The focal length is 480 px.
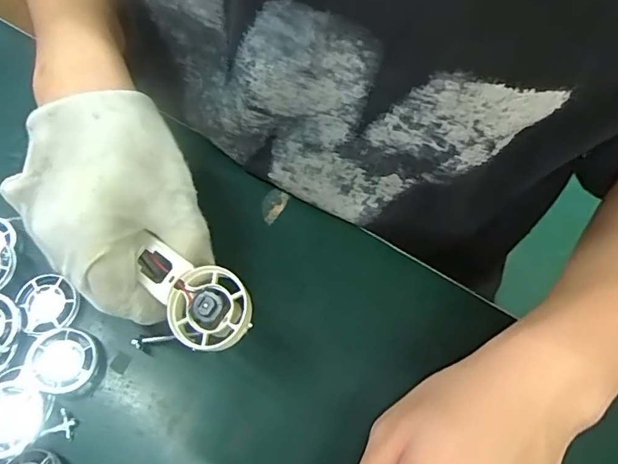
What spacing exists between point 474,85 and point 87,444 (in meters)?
0.27

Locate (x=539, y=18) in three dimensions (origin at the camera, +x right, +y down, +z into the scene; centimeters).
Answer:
(8.6, -8.1, 18.9)

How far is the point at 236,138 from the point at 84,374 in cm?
17.3

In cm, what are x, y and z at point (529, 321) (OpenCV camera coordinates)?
(11.2, 4.5, 26.6)

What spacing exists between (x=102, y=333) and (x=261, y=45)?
0.650 feet

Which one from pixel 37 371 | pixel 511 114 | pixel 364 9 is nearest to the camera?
pixel 364 9

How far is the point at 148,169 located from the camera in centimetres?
23.1

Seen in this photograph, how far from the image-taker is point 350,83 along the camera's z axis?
24.7cm

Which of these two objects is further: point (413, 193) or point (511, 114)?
point (413, 193)

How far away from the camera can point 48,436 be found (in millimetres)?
265

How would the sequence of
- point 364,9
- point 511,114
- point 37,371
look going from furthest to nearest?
point 37,371 → point 511,114 → point 364,9

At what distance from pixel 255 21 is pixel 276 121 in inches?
2.81

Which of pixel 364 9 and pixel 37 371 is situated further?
pixel 37 371

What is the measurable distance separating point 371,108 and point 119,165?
5.23 inches

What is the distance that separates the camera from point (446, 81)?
215mm

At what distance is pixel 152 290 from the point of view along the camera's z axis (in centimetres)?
23.3

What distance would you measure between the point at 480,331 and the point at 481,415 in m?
0.07

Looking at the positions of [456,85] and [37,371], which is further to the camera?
[37,371]

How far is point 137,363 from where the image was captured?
0.955 ft

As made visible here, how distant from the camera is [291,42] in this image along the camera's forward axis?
9.06 inches

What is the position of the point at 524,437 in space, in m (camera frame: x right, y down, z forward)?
(0.094, 0.090, 0.233)

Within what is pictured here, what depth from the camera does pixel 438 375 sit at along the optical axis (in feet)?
0.86

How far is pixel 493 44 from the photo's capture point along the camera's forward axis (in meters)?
0.20
